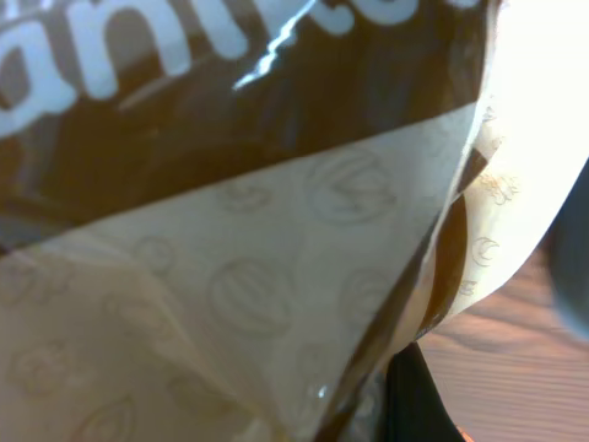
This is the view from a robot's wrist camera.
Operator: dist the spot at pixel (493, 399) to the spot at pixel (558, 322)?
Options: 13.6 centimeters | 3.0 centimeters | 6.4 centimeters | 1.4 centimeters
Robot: 6.4 centimeters
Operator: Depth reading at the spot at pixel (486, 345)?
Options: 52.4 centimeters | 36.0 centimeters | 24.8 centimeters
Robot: 24.8 centimeters
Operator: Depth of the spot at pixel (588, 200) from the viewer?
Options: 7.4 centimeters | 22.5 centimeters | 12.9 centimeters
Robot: 22.5 centimeters
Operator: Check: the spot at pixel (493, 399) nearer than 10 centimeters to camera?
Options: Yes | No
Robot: No
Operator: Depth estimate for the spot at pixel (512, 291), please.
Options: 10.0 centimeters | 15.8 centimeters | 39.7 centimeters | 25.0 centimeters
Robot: 25.0 centimeters
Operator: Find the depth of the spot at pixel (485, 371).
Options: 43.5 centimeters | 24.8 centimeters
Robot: 24.8 centimeters
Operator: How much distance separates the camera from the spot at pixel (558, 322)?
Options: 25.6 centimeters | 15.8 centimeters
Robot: 25.6 centimeters
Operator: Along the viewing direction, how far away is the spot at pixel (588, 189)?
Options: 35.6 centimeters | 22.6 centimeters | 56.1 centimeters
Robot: 22.6 centimeters
